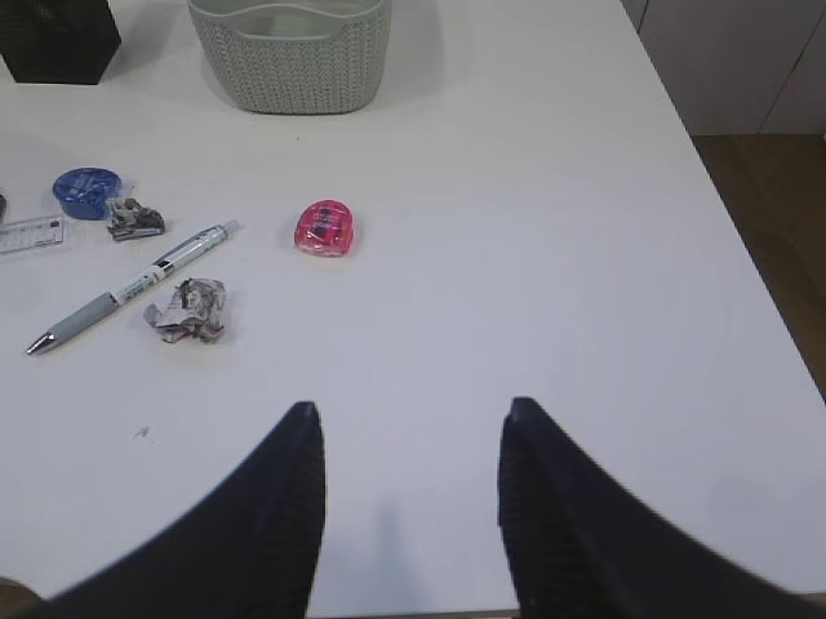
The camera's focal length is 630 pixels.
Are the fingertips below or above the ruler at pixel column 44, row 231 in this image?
below

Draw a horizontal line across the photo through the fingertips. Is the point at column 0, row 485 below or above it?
below

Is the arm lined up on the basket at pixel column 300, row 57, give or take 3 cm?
no

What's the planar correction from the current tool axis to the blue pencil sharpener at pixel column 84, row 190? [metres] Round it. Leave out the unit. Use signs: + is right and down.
-0.22, 0.05

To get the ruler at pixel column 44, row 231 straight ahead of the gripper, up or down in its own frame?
down

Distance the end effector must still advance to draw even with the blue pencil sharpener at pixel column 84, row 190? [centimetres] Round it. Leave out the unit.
34

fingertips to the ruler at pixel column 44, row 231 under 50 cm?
yes

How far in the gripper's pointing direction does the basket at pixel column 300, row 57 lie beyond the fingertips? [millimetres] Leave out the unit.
404

